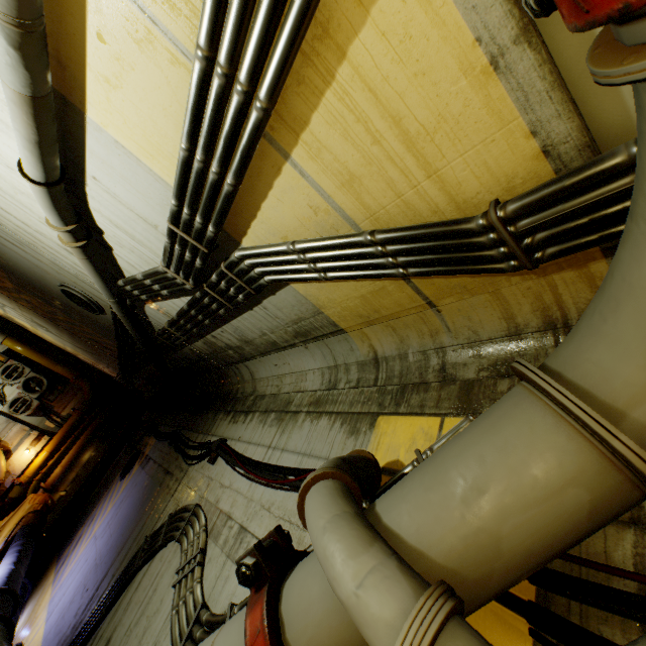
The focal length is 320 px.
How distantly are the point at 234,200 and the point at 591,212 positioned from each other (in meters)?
2.04

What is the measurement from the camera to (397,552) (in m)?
1.15

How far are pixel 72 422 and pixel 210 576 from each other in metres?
14.0

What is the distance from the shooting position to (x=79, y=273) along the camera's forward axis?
5.14 m

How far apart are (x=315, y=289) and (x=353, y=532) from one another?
205cm

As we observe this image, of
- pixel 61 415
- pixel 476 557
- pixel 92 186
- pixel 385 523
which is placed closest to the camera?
pixel 476 557

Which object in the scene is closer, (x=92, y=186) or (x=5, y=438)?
(x=92, y=186)

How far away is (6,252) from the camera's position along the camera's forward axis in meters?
5.82

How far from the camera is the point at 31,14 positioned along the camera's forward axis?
1648mm

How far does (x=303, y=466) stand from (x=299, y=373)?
1.38m

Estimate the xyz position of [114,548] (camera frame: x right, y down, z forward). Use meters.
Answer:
(-3.81, 4.12, 5.90)

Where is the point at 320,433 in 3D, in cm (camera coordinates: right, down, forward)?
(-3, 114, 332)

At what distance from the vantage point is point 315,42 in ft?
4.67

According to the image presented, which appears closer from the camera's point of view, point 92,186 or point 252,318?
point 92,186

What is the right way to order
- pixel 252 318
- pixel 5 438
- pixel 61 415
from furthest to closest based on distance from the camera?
pixel 61 415
pixel 5 438
pixel 252 318

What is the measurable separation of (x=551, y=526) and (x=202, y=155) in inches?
96.2

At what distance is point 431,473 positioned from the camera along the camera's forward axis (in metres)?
1.30

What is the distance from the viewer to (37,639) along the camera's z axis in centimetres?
601

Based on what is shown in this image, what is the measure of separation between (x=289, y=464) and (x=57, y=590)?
782 centimetres

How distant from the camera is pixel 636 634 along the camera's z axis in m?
1.16

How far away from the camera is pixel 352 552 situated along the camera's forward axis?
112 cm

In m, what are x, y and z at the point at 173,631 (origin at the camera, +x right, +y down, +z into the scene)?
(-1.40, 2.88, 3.01)
